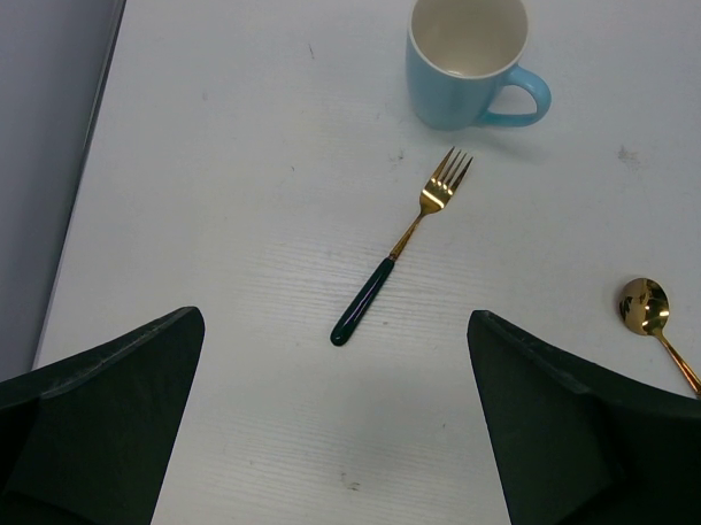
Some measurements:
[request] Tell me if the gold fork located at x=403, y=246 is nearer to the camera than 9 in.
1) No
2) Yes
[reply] 1)
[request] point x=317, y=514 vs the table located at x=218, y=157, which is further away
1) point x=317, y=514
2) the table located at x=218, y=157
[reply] 2)
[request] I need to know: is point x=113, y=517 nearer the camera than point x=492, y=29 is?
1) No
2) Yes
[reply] 2)
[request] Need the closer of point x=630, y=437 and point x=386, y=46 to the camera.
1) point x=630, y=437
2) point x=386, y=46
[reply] 1)
